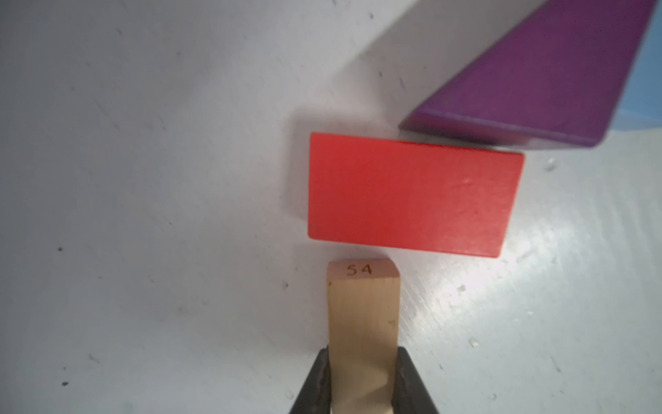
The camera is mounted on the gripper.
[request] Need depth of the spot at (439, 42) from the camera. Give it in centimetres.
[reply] It's about 6.7 centimetres away.
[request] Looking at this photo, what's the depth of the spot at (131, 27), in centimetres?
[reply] About 7.1 centimetres.
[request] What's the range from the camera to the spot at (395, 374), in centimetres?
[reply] 8.0 centimetres.
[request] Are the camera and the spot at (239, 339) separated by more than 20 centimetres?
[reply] No.
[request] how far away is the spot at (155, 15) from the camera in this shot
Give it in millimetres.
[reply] Looks like 70 millimetres.
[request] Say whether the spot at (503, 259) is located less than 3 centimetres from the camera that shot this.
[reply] No.
